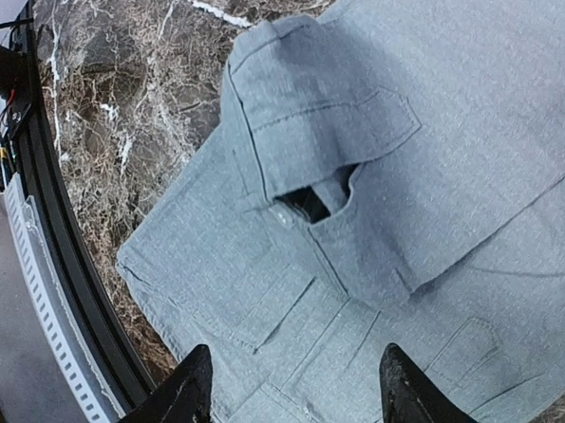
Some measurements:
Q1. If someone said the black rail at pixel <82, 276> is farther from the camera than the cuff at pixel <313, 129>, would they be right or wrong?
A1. Right.

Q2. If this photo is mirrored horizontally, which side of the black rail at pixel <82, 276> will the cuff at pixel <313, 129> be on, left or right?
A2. Left.

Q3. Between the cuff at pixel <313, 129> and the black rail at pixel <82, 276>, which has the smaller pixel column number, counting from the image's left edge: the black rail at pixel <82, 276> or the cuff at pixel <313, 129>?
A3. The black rail.

